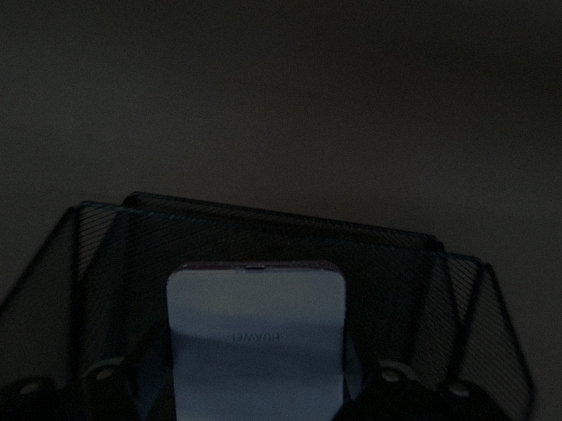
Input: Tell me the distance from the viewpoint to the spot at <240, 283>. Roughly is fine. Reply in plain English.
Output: The spot at <240, 283> lies at roughly 141 mm from the camera.
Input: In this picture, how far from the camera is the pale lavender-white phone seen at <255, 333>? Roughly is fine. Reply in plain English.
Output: As far as I can tell, the pale lavender-white phone seen at <255, 333> is 145 mm from the camera.
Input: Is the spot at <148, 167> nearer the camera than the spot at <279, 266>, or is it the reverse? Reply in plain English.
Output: In this photo, of the spot at <148, 167> and the spot at <279, 266>, the one closer to the camera is the spot at <279, 266>.
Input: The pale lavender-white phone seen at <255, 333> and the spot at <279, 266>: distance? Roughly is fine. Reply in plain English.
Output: The real-world distance between the pale lavender-white phone seen at <255, 333> and the spot at <279, 266> is approximately 31 mm.
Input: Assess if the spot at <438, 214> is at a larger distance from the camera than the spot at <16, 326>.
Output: yes
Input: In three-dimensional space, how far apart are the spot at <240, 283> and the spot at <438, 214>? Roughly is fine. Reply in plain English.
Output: The direct distance between the spot at <240, 283> and the spot at <438, 214> works out to 193 mm.
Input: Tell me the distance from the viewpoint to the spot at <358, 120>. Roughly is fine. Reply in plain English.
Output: Seen from the camera, the spot at <358, 120> lies at a depth of 258 mm.
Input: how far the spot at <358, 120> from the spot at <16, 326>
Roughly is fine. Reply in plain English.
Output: The straight-line distance between the spot at <358, 120> and the spot at <16, 326> is 240 mm.
